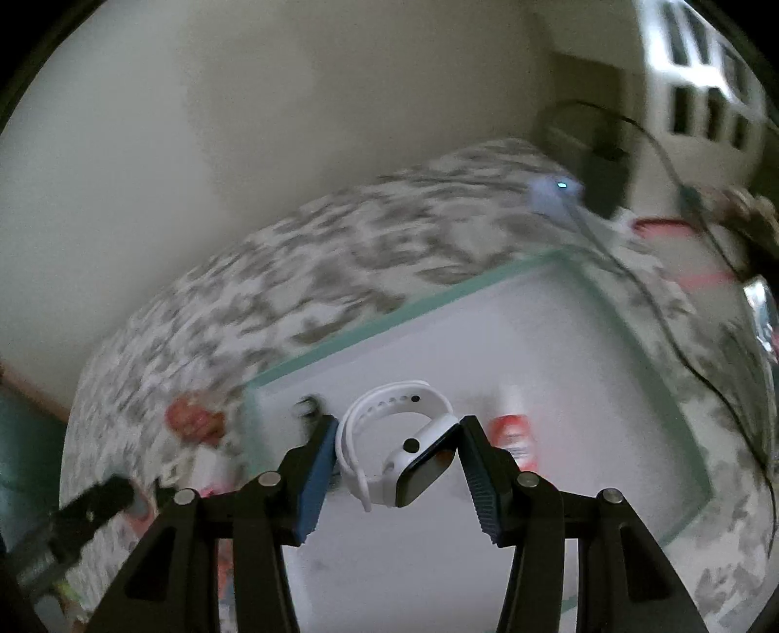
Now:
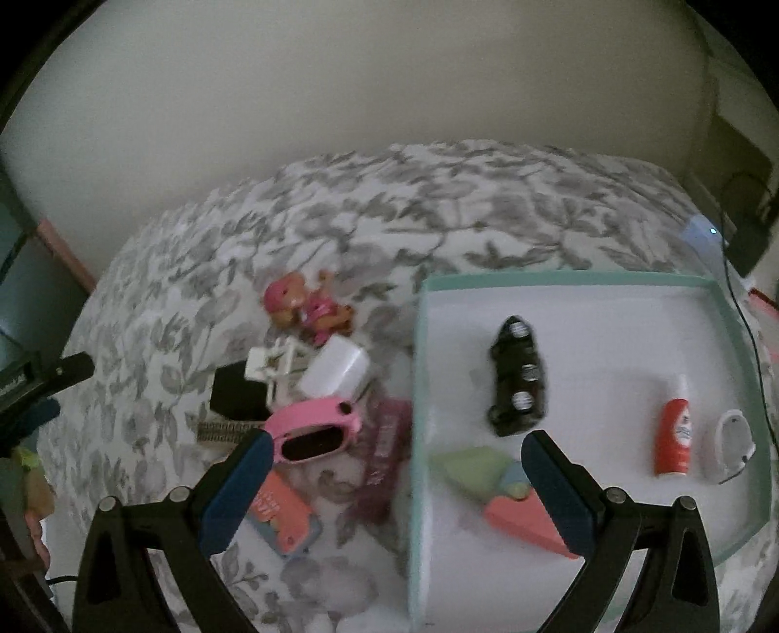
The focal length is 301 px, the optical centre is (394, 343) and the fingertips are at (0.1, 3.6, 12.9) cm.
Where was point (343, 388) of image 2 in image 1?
[213, 482]
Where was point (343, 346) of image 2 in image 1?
[204, 453]
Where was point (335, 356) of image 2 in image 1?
[201, 461]
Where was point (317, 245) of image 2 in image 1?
[195, 364]
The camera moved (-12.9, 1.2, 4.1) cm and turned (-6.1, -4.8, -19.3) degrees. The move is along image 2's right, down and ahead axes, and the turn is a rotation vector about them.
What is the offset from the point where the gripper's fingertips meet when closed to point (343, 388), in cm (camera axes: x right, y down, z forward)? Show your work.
Match in image 1: (213, 482)
Lens distortion: too large to triangulate
Depth by eye: about 17.7 cm
Right of the camera = (x - centre x) * depth / focal length = (343 - 394) * 17.7 / 301 = -3.0 cm
Down from the camera = (y - centre y) * depth / focal length = (388 - 343) * 17.7 / 301 = 2.6 cm
From the fingertips = (right, down, depth) - fingertips = (-3.0, 2.6, 17.7) - (0.1, 3.6, 12.9) = (-3.1, -1.0, 4.8) cm
Would closing now pinch that exact spot? no
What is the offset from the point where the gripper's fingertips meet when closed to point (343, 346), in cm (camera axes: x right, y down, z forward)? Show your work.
Match in image 1: (204, 453)
Lens distortion: too large to triangulate
Depth by eye: about 18.0 cm
Right of the camera = (x - centre x) * depth / focal length = (343 - 394) * 18.0 / 301 = -3.0 cm
Down from the camera = (y - centre y) * depth / focal length = (346 - 343) * 18.0 / 301 = 0.2 cm
From the fingertips = (right, down, depth) - fingertips = (-3.0, 0.2, 18.0) - (0.1, 3.6, 12.9) = (-3.1, -3.4, 5.1) cm
Would closing now pinch that exact spot? no
